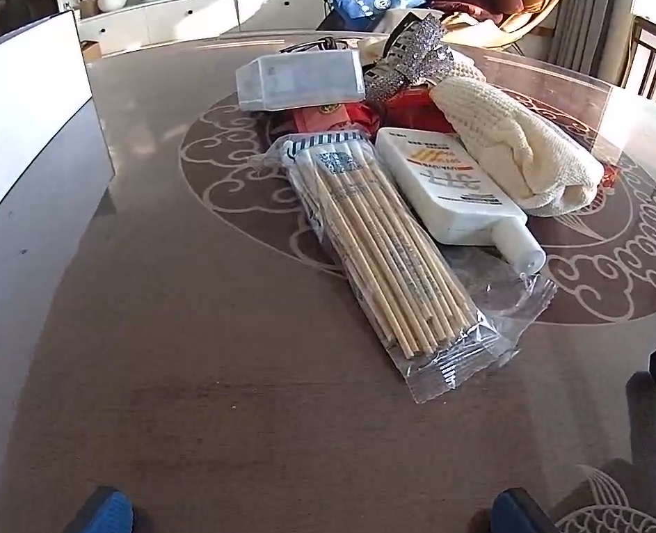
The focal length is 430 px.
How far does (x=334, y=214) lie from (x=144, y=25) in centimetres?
329.8

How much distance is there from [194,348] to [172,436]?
0.04 m

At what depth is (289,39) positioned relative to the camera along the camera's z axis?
53.4 centimetres

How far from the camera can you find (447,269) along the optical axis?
168 mm

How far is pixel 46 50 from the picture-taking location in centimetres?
29.3

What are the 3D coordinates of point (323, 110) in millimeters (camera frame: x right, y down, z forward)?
(-2, -98, 258)

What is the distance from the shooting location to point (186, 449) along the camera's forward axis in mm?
127

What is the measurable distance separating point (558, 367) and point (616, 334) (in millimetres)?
48

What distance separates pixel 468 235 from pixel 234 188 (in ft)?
0.42

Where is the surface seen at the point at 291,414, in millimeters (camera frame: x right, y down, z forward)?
(-12, 49, 138)

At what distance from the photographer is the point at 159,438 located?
0.13 m

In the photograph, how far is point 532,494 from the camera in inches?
4.64

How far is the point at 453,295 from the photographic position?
16.1 cm

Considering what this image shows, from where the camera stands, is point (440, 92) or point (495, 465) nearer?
point (495, 465)

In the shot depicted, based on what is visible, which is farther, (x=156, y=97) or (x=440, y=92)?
(x=156, y=97)

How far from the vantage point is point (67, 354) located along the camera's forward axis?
0.15 meters

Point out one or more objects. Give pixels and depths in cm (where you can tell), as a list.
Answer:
- white container (301, 81): 24.7 cm
- white flat plastic bottle (449, 186): 20.5 cm
- dark patterned glass tabletop (209, 416)

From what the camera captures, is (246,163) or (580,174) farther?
(246,163)
